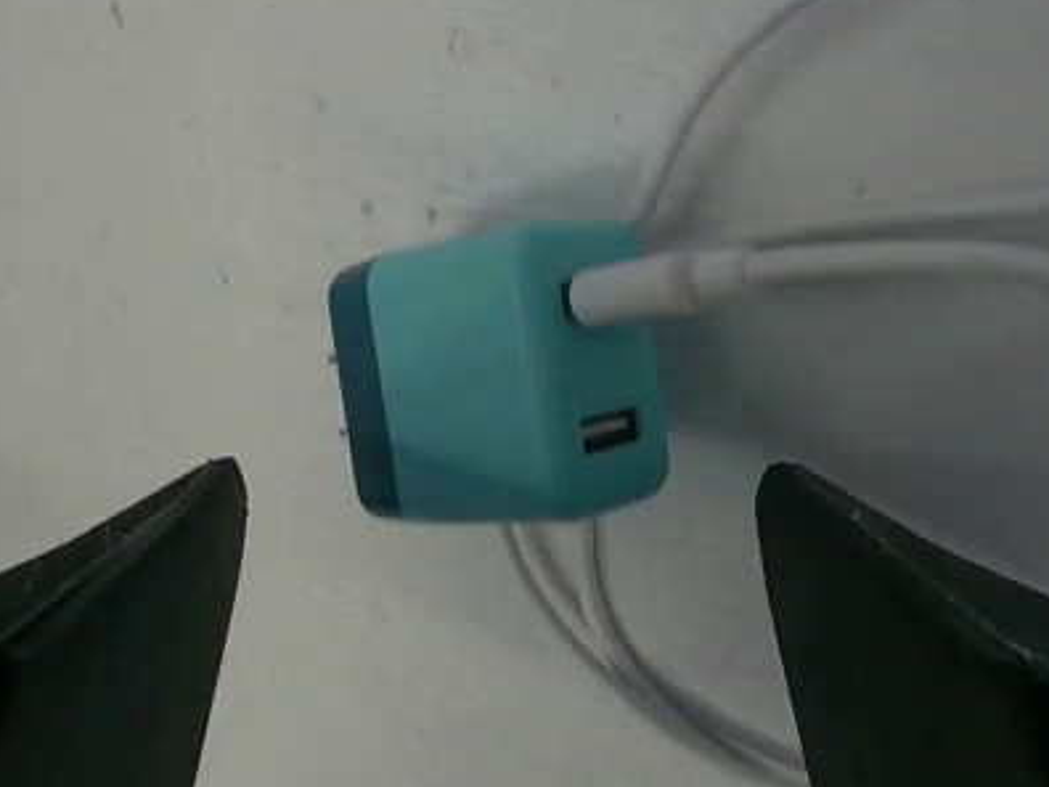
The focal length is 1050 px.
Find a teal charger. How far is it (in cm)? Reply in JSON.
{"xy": [501, 374], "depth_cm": 13.6}
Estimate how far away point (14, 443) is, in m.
0.259
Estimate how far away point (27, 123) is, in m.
0.217
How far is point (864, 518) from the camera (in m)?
0.117
